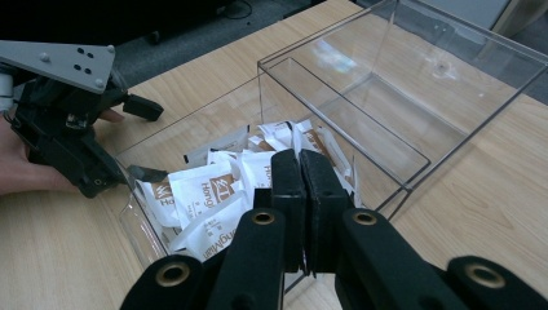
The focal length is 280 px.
The camera's distance to pixel 213,242 comes out to 192 mm.
The camera's distance to pixel 172,93 comes out to 374 mm.
The camera's distance to pixel 110,249 comes out to 260 mm.
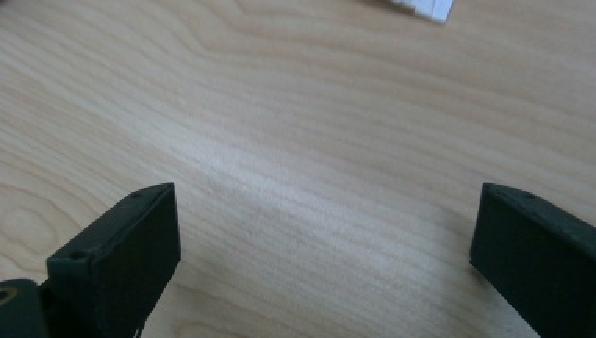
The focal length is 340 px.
The camera's distance to pixel 291,276 comes out to 105 mm.
The camera's distance to pixel 285,221 comes out to 112 mm.
The camera's distance to pixel 509,64 comes out to 129 mm.
